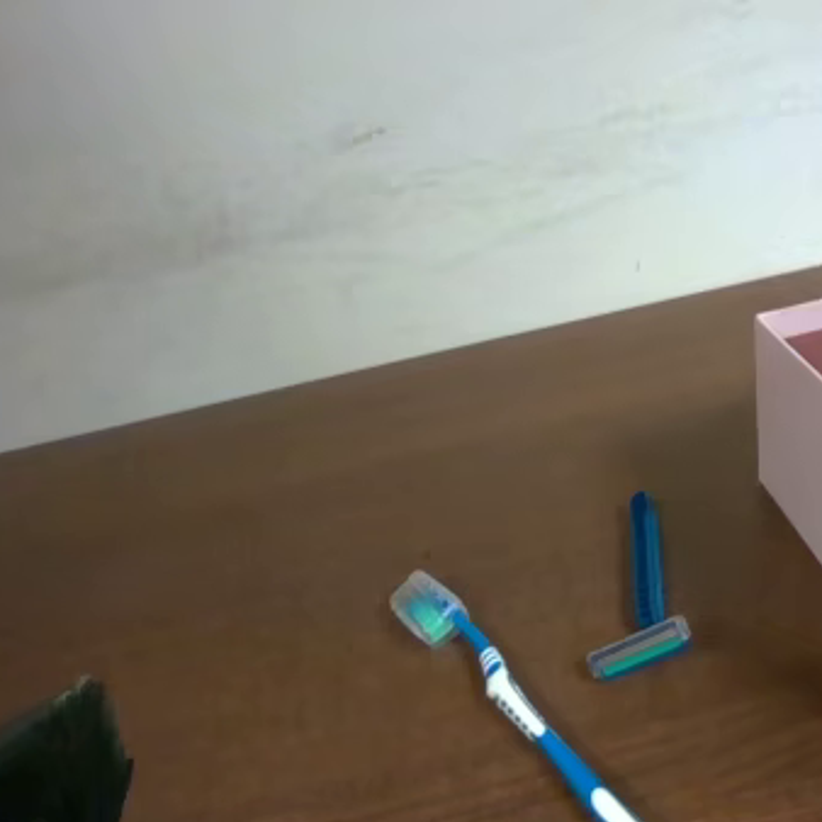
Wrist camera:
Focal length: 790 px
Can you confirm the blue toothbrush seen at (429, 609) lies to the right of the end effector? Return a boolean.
False

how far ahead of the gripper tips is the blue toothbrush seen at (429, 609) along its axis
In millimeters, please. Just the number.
214

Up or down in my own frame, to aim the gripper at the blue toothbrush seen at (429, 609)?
down

